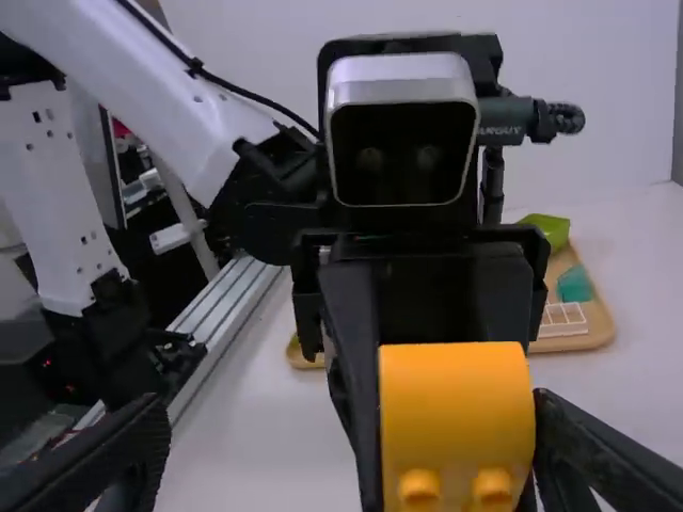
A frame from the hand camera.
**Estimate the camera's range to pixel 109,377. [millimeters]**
414 mm

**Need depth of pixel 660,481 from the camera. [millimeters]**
57 mm

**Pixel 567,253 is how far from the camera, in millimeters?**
585 mm

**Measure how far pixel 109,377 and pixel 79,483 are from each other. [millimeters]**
406 mm

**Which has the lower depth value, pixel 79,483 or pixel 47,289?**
pixel 79,483

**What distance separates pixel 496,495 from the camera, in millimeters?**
81 mm

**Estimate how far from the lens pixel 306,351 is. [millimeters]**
194 mm

